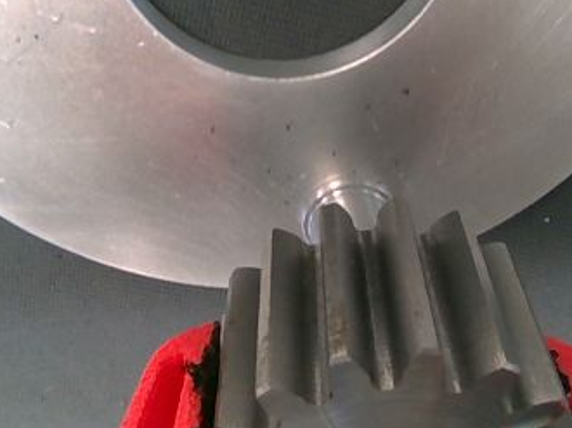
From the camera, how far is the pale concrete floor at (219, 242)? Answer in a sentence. I can't answer that: there isn't a pale concrete floor in the photo.
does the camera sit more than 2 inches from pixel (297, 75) yep
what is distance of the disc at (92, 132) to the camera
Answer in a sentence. From where the picture was taken, the disc at (92, 132) is about 4.2 inches away.
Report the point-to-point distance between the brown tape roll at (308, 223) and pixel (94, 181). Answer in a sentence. I don't see a brown tape roll.
